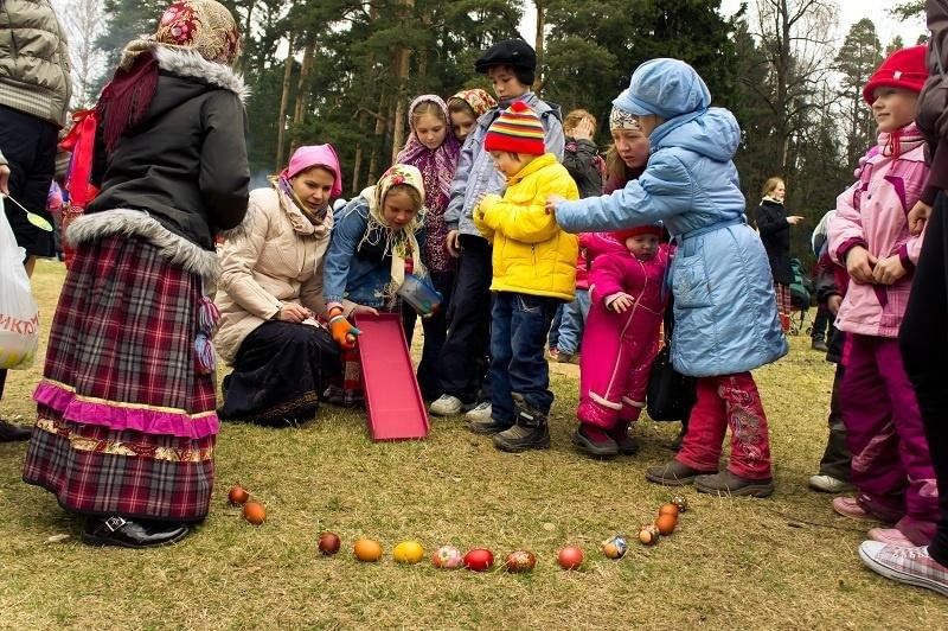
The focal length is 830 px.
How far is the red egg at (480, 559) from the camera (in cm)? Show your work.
Edges: (463, 559), (494, 559)
Physical size ~ 10.2 cm
Size in the image = 494 - 463 = 31 px
Depth = focal length * physical size / size in the image = 830 * 10.2 / 31 = 273.1 cm
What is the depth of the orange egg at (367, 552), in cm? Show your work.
Edges: (353, 550), (382, 550)
Physical size ~ 9.6 cm
Size in the image = 382 - 353 = 29 px
Depth = focal length * physical size / size in the image = 830 * 9.6 / 29 = 274.8 cm
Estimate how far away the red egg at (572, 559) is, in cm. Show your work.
Edges: (556, 557), (584, 557)
Physical size ~ 9.3 cm
Size in the image = 584 - 556 = 28 px
Depth = focal length * physical size / size in the image = 830 * 9.3 / 28 = 275.7 cm
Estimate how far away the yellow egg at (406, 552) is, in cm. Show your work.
Edges: (392, 553), (424, 553)
Physical size ~ 10.8 cm
Size in the image = 424 - 392 = 32 px
Depth = focal length * physical size / size in the image = 830 * 10.8 / 32 = 280.1 cm
